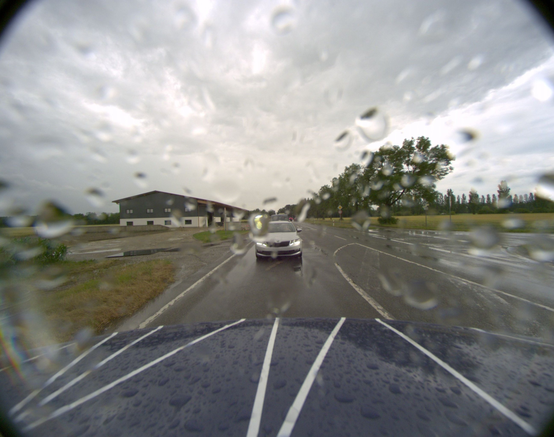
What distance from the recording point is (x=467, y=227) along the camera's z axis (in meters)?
23.4

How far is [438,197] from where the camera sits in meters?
24.7

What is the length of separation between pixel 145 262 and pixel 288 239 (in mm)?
7797

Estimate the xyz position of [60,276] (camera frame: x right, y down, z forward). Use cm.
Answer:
(-870, 221, 779)

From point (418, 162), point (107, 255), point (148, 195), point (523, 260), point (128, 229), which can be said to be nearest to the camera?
point (523, 260)

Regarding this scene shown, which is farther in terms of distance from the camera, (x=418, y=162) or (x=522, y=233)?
(x=418, y=162)

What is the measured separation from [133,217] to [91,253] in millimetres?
47899

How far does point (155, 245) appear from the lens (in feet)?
59.5

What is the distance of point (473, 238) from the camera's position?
13591mm

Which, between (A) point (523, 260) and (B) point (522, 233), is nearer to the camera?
(A) point (523, 260)

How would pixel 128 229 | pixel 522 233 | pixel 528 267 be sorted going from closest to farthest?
1. pixel 528 267
2. pixel 522 233
3. pixel 128 229

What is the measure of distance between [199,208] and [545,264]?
5782 centimetres

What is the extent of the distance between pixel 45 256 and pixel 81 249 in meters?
11.1

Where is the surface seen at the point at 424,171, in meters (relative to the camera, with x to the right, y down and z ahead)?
(20.10, -6.81, 26.79)

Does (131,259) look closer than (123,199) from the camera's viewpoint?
Yes

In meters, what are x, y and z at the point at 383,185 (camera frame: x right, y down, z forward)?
(14.63, -4.87, 27.00)

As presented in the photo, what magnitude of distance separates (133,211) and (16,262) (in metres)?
55.4

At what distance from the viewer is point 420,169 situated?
2766 cm

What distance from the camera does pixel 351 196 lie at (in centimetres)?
4464

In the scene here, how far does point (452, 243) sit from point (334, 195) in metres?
43.7

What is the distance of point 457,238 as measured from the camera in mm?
13600

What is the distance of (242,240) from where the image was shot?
15598 millimetres

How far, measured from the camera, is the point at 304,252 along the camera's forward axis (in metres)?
9.05
